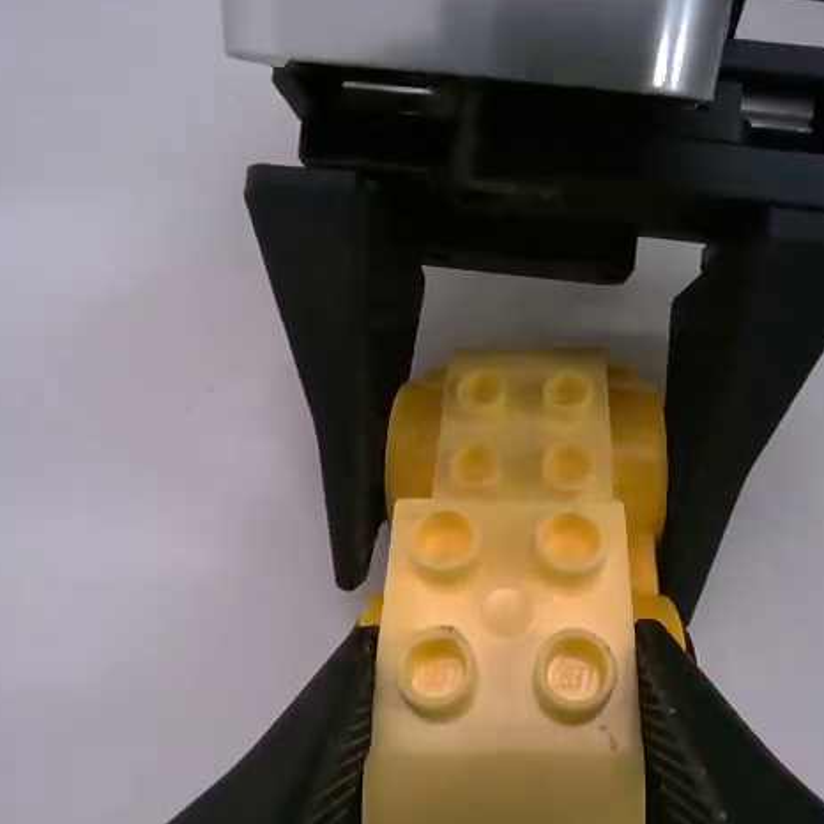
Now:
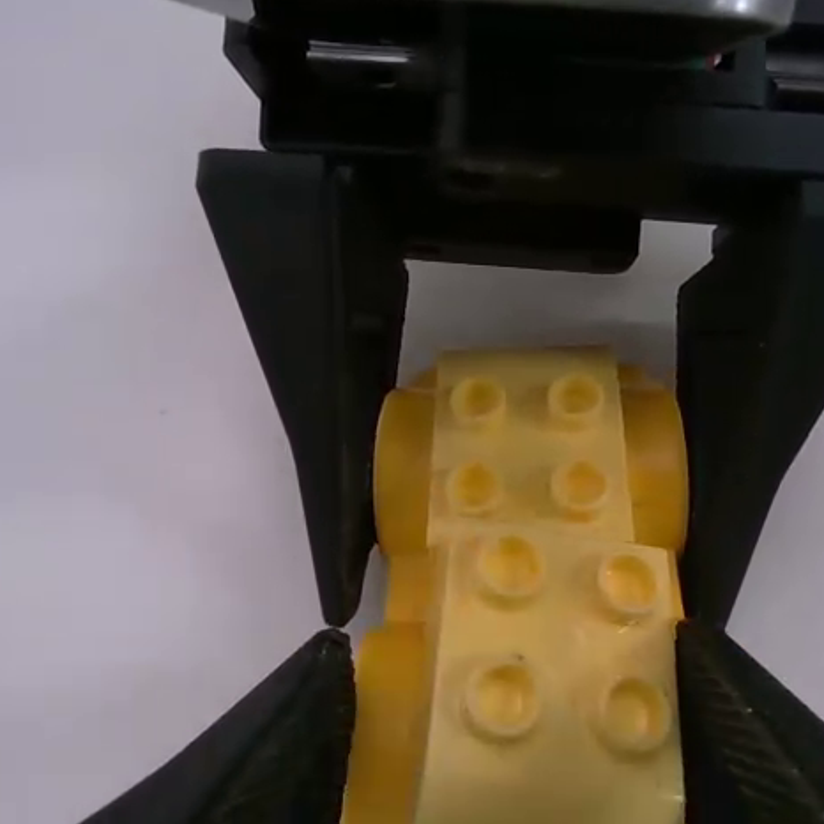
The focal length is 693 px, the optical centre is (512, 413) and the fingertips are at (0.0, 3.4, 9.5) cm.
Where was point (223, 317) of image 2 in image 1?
[255, 313]
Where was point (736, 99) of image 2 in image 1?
[715, 136]
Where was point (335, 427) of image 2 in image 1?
[352, 414]
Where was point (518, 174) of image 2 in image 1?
[524, 194]
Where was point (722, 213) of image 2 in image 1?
[707, 233]
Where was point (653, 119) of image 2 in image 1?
[652, 148]
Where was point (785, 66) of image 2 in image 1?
[761, 107]
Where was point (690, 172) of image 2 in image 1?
[675, 197]
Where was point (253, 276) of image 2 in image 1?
[290, 278]
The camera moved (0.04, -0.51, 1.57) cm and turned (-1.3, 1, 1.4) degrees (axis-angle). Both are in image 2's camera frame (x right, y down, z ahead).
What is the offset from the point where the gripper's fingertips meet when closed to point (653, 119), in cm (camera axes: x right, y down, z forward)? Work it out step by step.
Same point in image 1: (652, 148)
Lens distortion: small
Without the rotation = (652, 148) rotated by (1.3, -1, -1.4) degrees = (634, 128)
Disparity in x = 634 - 653 = -19 px
Pixels from centre = 634 - 512 = 122 px
Depth = (focal length * move right - pixels from centre * move ahead) / disparity = (693 * 0.04 - 122 * 1.57) / (-19) = (27.72 - 191.54) / (-19) = -163.82 / (-19) = 8.6 cm
Right of the camera = (x - centre x) * depth / focal length = (653 - 512) * 8.6 / 693 = 1.7 cm
Down from the camera = (y - centre y) * depth / focal length = (119 - 413) * 8.6 / 693 = -3.6 cm
Offset = (right, down, depth) - fingertips = (1.7, -3.6, 8.6) - (0.0, 3.4, 9.5) = (1.7, -7.0, -0.9) cm
Between the fingers? no
